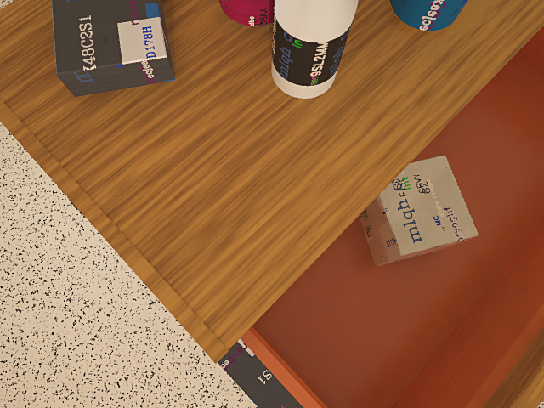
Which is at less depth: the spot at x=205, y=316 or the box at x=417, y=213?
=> spot at x=205, y=316
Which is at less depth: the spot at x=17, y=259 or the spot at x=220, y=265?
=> spot at x=220, y=265
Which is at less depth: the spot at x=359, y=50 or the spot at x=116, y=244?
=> spot at x=116, y=244
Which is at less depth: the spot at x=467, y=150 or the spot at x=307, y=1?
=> spot at x=307, y=1
